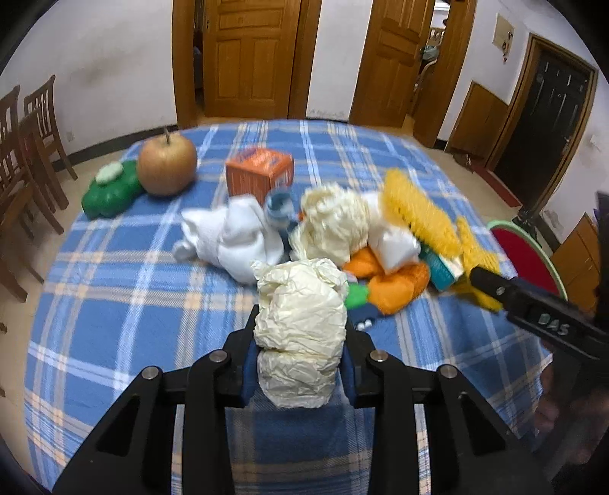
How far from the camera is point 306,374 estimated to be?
3.21 inches

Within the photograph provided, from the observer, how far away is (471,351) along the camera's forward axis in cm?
14.4

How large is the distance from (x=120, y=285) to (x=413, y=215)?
0.232m

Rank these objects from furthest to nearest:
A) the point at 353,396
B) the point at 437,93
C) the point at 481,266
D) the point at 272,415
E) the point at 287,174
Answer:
the point at 437,93 → the point at 287,174 → the point at 481,266 → the point at 272,415 → the point at 353,396

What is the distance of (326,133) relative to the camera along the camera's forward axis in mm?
350

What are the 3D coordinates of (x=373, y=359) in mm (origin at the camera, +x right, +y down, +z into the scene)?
(25, 37, 73)

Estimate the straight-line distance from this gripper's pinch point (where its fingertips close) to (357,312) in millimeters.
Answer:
38

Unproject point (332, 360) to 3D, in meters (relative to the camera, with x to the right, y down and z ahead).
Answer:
(0.012, 0.043, 0.085)

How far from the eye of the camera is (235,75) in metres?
1.480

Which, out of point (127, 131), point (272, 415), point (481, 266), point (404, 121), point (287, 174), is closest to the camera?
point (272, 415)

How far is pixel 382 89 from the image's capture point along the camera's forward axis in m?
1.722

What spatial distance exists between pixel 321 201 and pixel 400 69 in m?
2.427

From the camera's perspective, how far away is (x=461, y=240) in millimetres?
181

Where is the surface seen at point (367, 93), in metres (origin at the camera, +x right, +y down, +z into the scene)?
(0.597, -1.432, 1.711)

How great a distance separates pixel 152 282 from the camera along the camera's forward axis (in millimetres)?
155

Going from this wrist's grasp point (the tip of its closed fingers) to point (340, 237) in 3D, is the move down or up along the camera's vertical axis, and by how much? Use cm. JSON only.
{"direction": "up", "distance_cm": 4.4}

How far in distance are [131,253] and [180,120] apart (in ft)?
5.776

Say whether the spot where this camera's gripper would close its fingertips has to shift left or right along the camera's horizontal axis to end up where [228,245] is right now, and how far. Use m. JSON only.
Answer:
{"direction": "left", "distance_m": 0.046}

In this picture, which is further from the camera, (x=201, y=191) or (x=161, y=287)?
(x=201, y=191)

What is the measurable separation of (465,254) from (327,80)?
1737mm

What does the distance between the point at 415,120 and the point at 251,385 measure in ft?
9.022

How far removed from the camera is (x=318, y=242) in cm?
14.9

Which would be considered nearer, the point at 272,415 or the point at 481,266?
the point at 272,415

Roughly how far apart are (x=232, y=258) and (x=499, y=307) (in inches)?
9.77

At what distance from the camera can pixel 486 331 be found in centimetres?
15.6

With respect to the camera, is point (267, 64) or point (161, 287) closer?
point (161, 287)

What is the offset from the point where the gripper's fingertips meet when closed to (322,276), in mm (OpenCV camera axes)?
(9, -24, -31)
